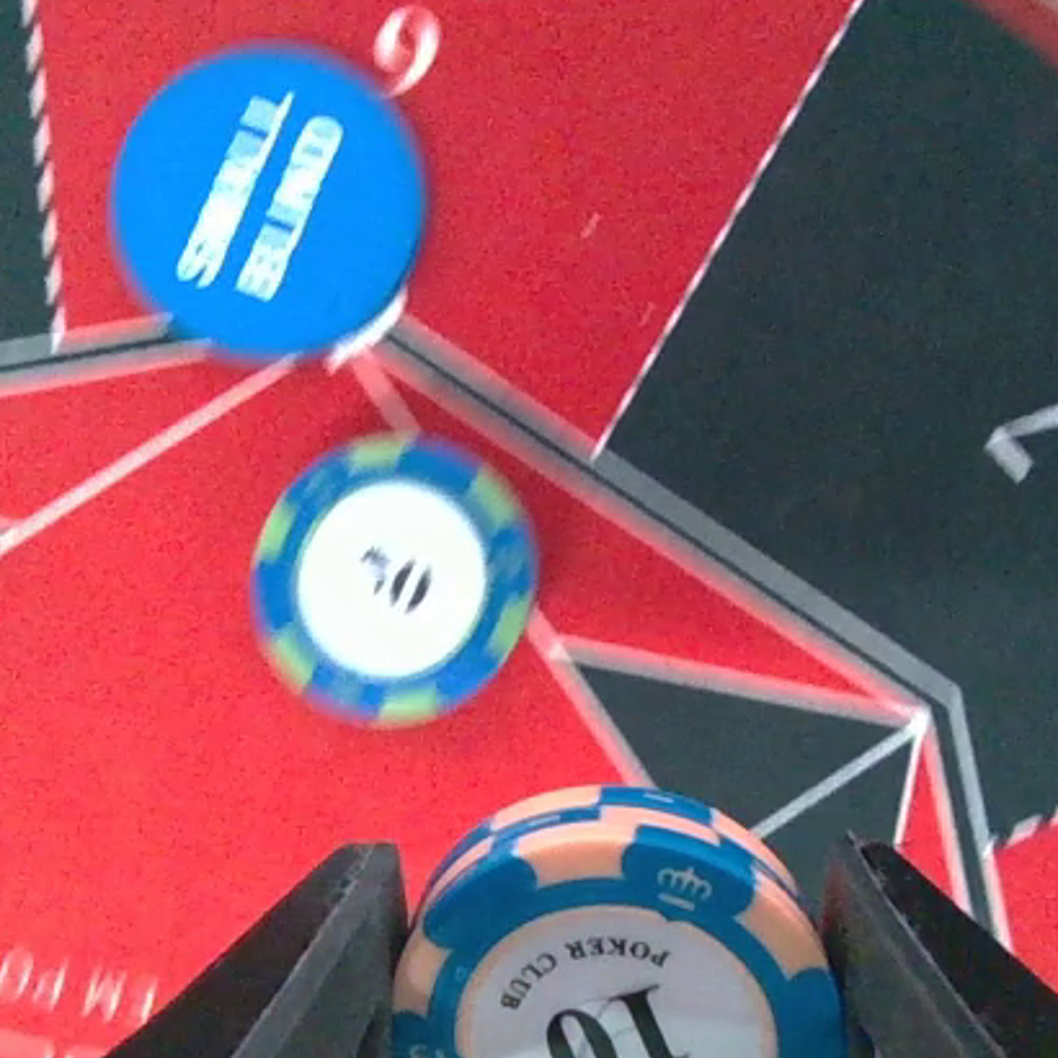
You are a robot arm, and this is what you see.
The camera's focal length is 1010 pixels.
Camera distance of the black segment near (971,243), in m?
0.162 m from the camera.
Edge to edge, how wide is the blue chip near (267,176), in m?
Approximately 0.048 m.
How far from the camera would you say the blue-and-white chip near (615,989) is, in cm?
Somewhere near 8.6 cm.
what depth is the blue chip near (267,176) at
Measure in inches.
Depth: 6.2 in.
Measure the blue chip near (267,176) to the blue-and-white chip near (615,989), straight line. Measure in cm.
About 13.0 cm.
